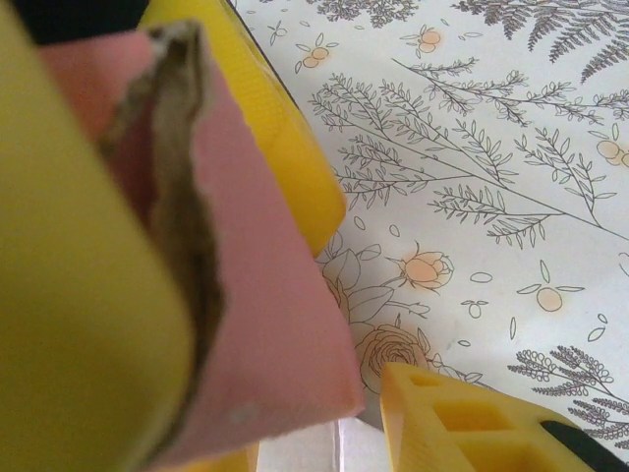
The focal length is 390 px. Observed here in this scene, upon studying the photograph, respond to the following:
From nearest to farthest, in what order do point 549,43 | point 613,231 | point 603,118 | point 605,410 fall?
point 605,410 → point 613,231 → point 603,118 → point 549,43

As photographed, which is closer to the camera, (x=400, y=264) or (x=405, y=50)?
(x=400, y=264)

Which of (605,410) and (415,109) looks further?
(415,109)

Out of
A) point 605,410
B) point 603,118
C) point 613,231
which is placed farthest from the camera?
point 603,118

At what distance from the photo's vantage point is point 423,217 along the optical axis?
0.17 m

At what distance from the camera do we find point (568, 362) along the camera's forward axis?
13.7 centimetres

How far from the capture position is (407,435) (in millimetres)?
71

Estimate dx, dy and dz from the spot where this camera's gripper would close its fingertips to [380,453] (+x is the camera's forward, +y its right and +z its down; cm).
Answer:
(4.1, 2.1, 4.1)

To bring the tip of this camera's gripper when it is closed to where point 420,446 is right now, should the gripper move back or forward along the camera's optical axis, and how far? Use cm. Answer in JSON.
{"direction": "back", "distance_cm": 3.0}

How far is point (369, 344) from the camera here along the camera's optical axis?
0.15m

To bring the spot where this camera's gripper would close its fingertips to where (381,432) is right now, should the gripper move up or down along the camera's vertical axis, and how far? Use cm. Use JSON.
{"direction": "down", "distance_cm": 3.5}

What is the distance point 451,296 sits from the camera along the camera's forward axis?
15.2 cm

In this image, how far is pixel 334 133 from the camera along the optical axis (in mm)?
192

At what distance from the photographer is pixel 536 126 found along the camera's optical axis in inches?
7.02

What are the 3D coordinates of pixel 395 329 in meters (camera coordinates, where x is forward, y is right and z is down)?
(0.150, 0.031, 0.037)

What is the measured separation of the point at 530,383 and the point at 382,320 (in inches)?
2.22

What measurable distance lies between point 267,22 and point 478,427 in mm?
240

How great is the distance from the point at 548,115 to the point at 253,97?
0.17 m

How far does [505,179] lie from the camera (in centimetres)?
17.0

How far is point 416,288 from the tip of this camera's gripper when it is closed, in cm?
7.5

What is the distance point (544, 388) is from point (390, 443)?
3.18 inches

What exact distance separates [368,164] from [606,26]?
147 mm

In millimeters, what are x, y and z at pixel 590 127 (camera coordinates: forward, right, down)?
(174, 125, -50)

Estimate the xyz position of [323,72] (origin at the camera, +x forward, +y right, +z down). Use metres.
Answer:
(0.210, 0.004, -0.090)

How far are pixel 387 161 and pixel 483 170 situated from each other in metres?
0.04

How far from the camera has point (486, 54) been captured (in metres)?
0.20
